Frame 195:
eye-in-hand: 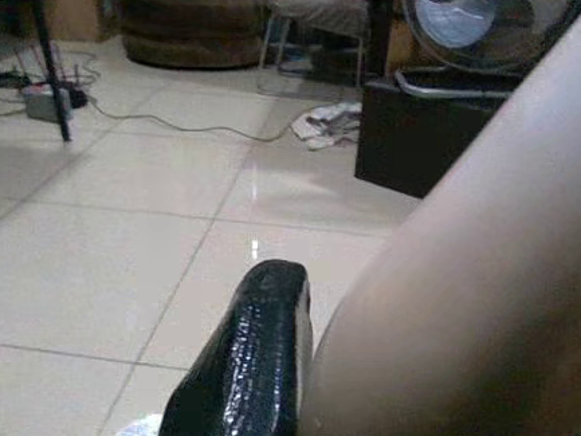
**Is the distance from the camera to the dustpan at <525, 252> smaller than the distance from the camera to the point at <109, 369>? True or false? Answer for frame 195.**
True

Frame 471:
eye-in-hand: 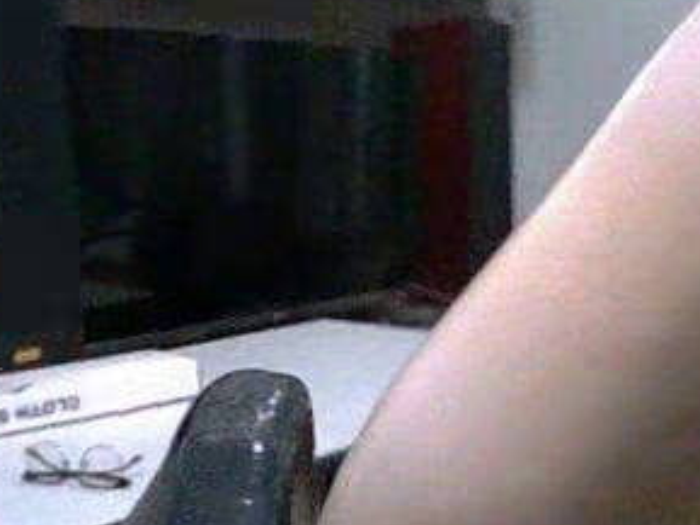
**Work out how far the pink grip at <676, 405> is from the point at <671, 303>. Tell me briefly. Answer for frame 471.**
Somewhere around 0.7 centimeters.

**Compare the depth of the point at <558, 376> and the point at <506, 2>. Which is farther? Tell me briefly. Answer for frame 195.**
the point at <506, 2>

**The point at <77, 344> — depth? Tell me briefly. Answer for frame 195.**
Depth: 95.2 centimeters.

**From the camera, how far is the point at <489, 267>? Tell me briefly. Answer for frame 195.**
It's 6.8 centimeters away.

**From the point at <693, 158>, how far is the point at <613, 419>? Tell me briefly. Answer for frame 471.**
They're about 1.8 centimeters apart.

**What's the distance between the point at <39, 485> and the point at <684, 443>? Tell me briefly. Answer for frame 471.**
They're about 97.5 centimeters apart.

